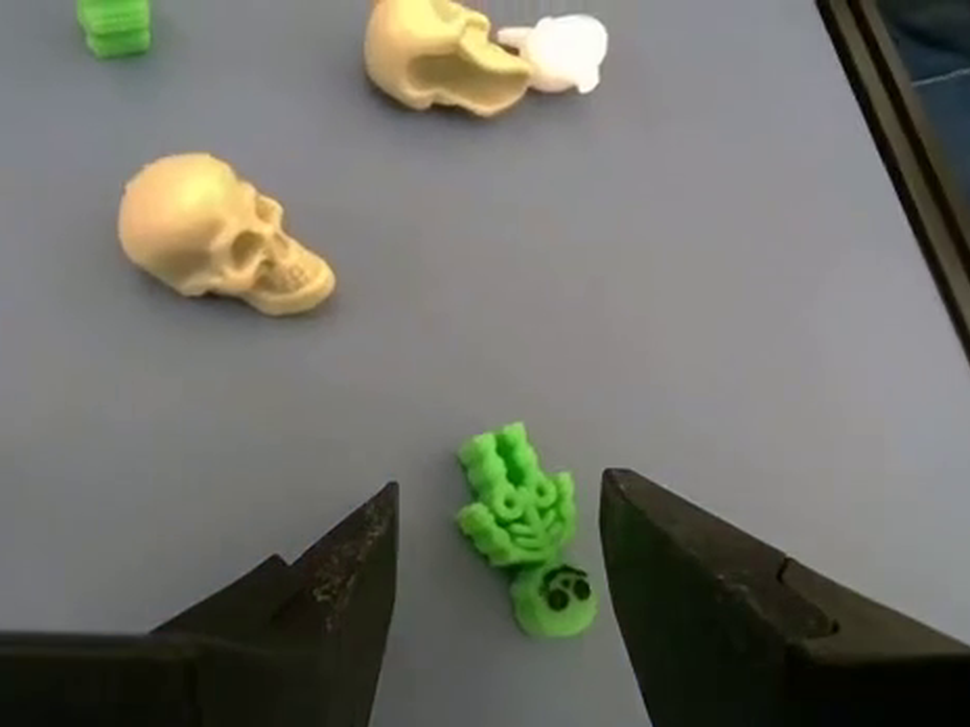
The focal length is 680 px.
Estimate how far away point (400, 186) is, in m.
0.137
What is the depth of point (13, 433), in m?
0.104
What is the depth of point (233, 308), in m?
0.119
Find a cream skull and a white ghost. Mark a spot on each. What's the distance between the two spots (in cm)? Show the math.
Cream skull: at (203, 237), depth ≈ 10.3 cm
White ghost: at (563, 44), depth ≈ 14.8 cm
Offset in the image plane ≈ 8.3 cm
Depth offset = 14.8 − 10.3 = 4.5 cm
Distance = √(offset in the image plane² + depth offset²) = √(8.3² + 4.5²) = 9.4 cm
